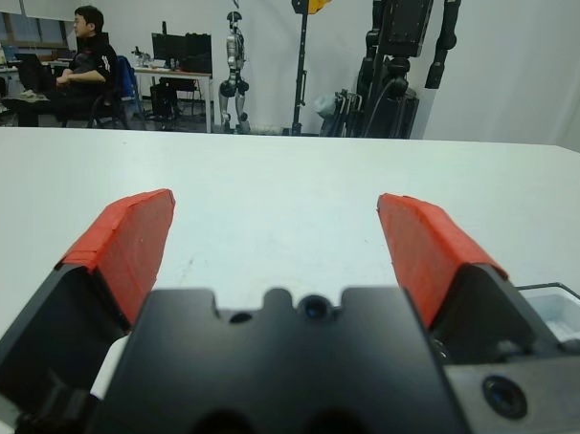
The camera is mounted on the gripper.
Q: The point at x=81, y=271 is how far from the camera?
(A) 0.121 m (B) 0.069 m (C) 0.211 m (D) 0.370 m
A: B
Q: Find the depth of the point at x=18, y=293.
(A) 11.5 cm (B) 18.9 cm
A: B
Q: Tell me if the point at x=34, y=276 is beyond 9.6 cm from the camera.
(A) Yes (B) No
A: A
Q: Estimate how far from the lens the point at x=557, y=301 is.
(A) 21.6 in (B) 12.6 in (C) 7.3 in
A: C
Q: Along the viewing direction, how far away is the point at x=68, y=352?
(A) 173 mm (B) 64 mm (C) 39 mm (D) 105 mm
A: B
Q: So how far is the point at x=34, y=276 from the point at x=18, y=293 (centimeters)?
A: 1.8 cm
